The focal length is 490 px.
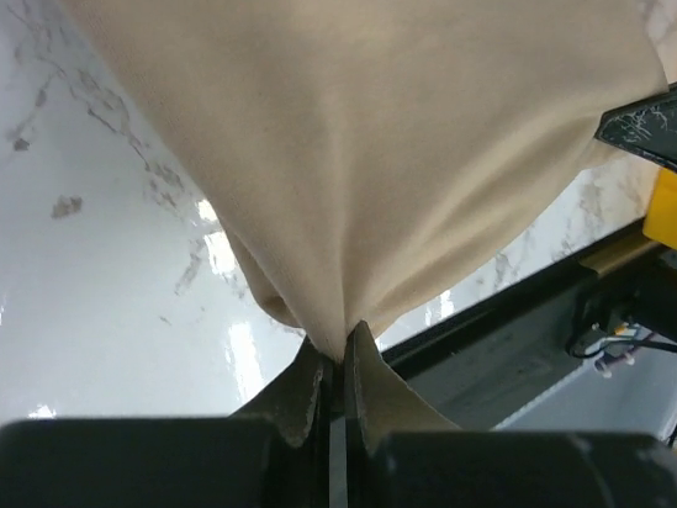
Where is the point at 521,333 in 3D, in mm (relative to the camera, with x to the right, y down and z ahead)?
(147, 64, 384)

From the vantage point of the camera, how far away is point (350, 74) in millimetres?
170

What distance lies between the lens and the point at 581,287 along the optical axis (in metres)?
0.41

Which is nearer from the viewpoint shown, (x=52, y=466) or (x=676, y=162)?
(x=52, y=466)

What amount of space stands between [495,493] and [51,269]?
18.4cm

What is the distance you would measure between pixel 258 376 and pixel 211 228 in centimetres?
8.9

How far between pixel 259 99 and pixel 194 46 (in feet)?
0.08

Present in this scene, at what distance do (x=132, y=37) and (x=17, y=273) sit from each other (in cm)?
9.1

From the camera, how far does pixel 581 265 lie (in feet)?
1.33

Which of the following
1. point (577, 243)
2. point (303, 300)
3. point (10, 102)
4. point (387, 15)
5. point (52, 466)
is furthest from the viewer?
point (577, 243)

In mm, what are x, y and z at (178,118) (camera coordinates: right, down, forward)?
(-46, -39, 140)

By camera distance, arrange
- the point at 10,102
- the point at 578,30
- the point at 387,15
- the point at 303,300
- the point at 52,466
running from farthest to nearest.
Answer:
1. the point at 578,30
2. the point at 387,15
3. the point at 10,102
4. the point at 303,300
5. the point at 52,466

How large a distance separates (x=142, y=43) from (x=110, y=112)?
34 mm

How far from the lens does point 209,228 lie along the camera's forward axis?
0.20m

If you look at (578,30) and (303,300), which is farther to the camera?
(578,30)

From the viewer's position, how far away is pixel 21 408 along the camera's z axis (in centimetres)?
18.8

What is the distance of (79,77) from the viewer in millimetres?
156

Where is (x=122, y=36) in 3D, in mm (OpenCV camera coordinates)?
(-62, -63, 141)

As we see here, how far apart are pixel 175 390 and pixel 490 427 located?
0.30 meters

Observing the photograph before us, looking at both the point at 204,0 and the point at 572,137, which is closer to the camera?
the point at 204,0

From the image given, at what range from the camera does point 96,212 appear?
0.17 m

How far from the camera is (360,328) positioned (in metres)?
0.13

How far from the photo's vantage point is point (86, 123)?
6.41 inches
